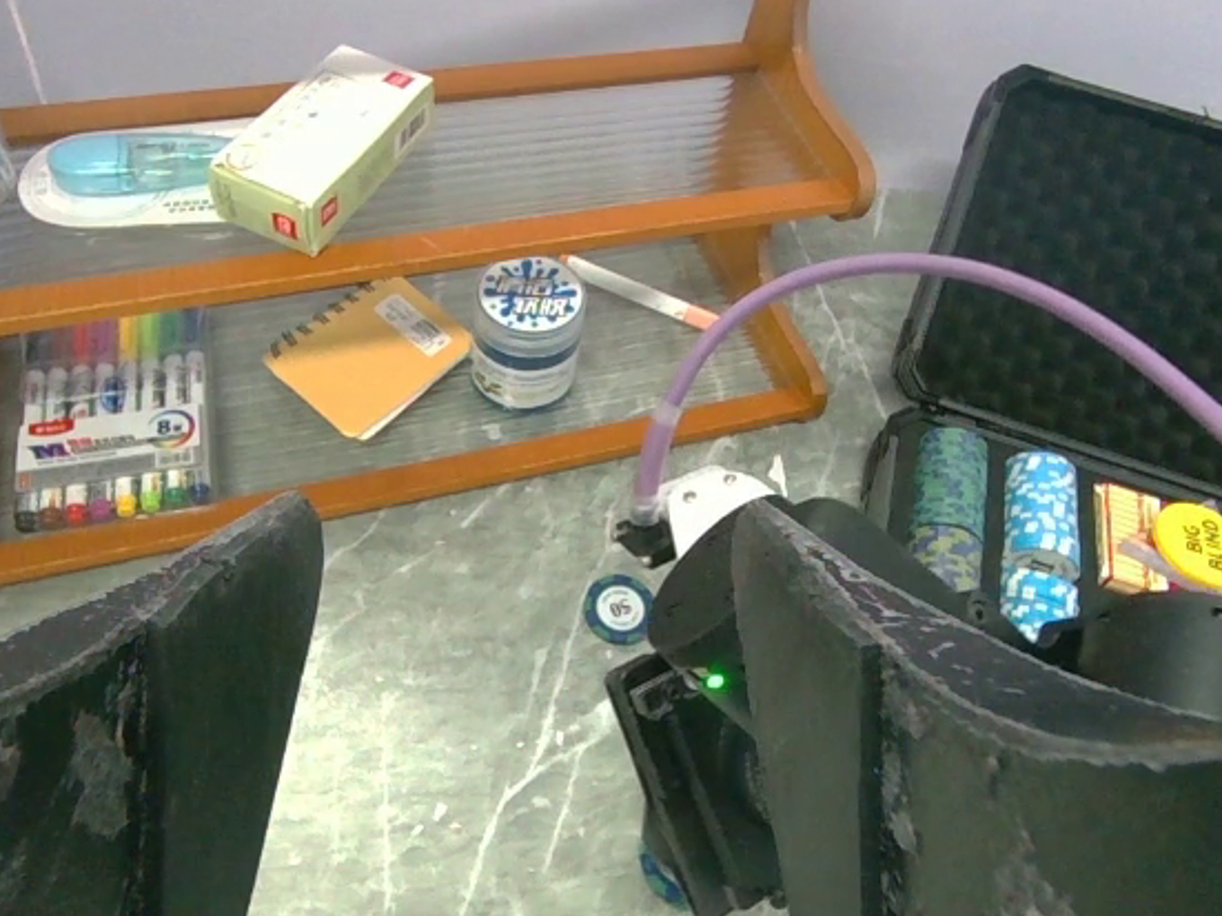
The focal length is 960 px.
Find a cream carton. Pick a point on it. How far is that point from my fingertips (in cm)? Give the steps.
Where the fingertips would meet: at (526, 511), depth ≈ 14.9 cm
Cream carton: at (302, 165), depth ≈ 42.9 cm
Forward = object depth − fingertip depth = 42.9 − 14.9 = 28.0 cm
Right of the fingertips ≈ -11.2 cm
Down from the fingertips ≈ -12.2 cm
Distance = √(forward² + right² + down²) = √(28.0² + (-11.2)² + (-12.2)²) = 32.5 cm
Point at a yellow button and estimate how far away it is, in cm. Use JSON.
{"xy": [1205, 546], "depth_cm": 50.0}
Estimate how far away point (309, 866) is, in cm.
43.1
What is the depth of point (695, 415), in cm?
59.0
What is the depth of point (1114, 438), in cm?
57.2
